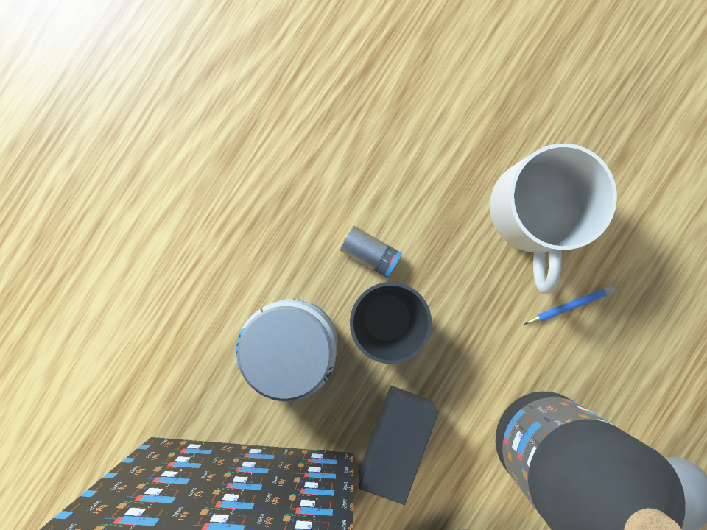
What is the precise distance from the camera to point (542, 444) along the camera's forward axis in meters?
0.665

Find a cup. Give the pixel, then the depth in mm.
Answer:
(390, 322), 824 mm

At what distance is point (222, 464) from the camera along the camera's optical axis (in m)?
0.738

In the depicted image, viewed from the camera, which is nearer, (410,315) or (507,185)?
(507,185)

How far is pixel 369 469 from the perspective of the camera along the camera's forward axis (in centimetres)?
75.9

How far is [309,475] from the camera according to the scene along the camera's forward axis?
722 millimetres

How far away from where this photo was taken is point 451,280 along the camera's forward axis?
2.718ft

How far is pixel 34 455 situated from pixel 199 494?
0.857 feet

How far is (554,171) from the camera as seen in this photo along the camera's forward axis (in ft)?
2.706

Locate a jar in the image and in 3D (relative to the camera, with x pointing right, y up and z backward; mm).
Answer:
(287,350), at (-53, -68, -727)

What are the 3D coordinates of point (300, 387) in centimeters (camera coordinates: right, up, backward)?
(-4.2, -9.8, -72.7)

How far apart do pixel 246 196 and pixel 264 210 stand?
2.0cm

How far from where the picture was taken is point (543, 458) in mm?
642

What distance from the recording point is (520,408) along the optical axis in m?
0.793

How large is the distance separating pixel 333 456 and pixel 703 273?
0.373 metres

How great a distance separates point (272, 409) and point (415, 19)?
378 millimetres

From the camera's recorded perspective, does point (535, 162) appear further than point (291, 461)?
Yes

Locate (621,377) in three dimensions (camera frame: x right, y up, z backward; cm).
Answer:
(24.3, -10.2, -82.8)

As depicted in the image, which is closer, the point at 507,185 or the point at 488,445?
the point at 507,185
